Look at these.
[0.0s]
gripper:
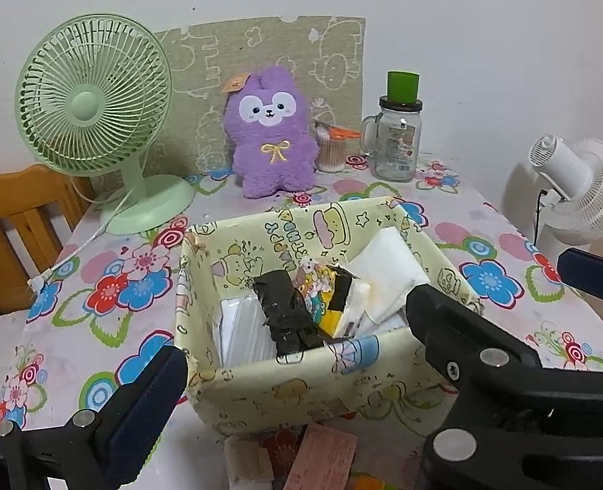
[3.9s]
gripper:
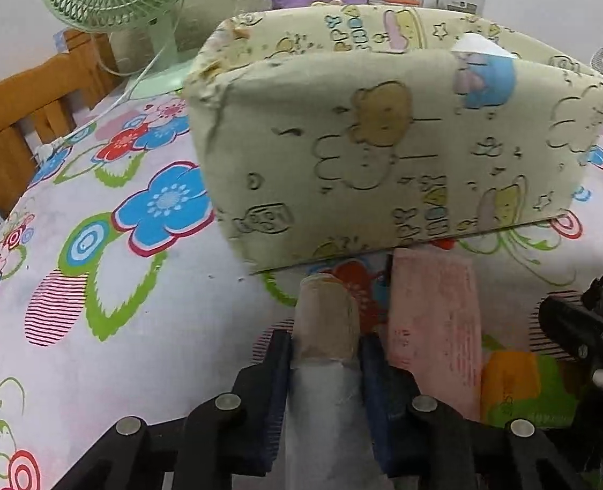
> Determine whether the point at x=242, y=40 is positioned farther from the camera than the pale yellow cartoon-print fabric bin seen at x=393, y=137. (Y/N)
Y.
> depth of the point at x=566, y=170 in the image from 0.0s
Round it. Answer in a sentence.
Seen from the camera, the point at x=566, y=170 in the image from 0.0s lies at a depth of 22 in.
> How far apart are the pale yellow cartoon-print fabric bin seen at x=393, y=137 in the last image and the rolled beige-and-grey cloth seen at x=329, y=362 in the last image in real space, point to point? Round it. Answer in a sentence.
The pale yellow cartoon-print fabric bin seen at x=393, y=137 in the last image and the rolled beige-and-grey cloth seen at x=329, y=362 in the last image are 3 in apart.
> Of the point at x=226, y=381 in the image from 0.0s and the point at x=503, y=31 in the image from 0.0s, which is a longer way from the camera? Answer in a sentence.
Depth comparison of the point at x=226, y=381 in the image from 0.0s and the point at x=503, y=31 in the image from 0.0s: the farther is the point at x=503, y=31 in the image from 0.0s.
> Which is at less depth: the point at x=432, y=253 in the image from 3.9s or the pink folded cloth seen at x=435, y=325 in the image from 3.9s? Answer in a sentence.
Looking at the point at x=432, y=253 in the image from 3.9s and the pink folded cloth seen at x=435, y=325 in the image from 3.9s, the camera sits closer to the pink folded cloth seen at x=435, y=325 in the image from 3.9s.
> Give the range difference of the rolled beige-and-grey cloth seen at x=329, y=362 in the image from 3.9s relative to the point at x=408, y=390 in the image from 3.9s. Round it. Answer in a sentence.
The range offset of the rolled beige-and-grey cloth seen at x=329, y=362 in the image from 3.9s beyond the point at x=408, y=390 in the image from 3.9s is 1 in.
